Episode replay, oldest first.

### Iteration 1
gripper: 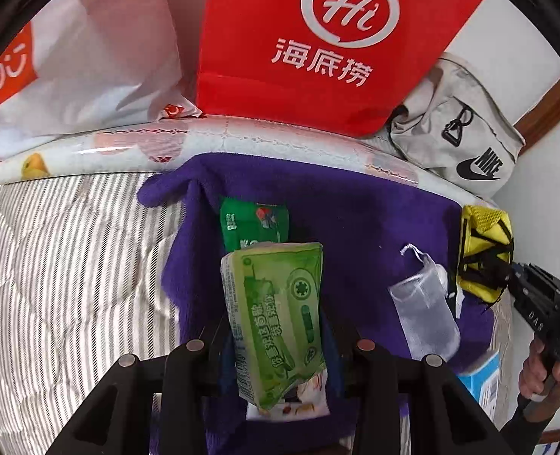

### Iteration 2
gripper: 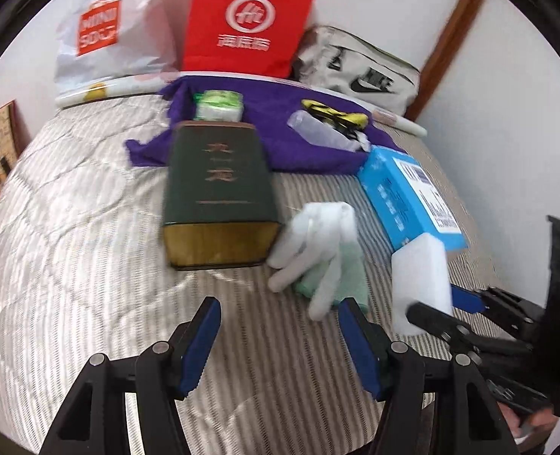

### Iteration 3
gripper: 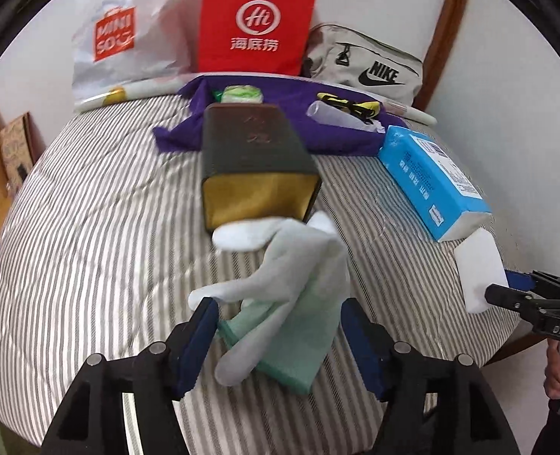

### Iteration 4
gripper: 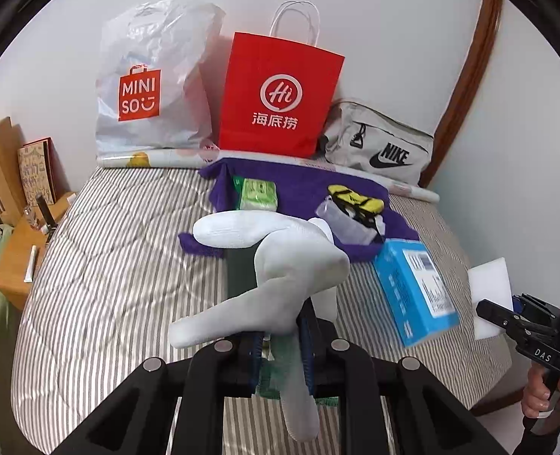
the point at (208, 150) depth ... 42.0 cm
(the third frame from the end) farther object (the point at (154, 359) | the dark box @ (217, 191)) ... the dark box @ (217, 191)
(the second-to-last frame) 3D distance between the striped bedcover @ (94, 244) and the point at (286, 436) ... 20.3 cm
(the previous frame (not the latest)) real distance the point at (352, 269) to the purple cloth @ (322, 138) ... 16.1 cm
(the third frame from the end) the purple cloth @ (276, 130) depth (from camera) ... 31.4 cm
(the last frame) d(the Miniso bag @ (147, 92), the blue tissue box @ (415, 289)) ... 52.5 cm
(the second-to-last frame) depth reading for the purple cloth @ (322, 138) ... 26.0 cm
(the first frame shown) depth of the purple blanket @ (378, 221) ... 22.0 cm
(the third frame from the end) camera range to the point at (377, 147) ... 26.9 cm
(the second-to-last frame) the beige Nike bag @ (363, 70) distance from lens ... 42.9 cm
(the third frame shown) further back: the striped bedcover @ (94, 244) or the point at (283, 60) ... the point at (283, 60)
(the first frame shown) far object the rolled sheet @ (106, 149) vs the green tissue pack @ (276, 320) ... the rolled sheet
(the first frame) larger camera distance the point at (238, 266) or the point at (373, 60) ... the point at (373, 60)
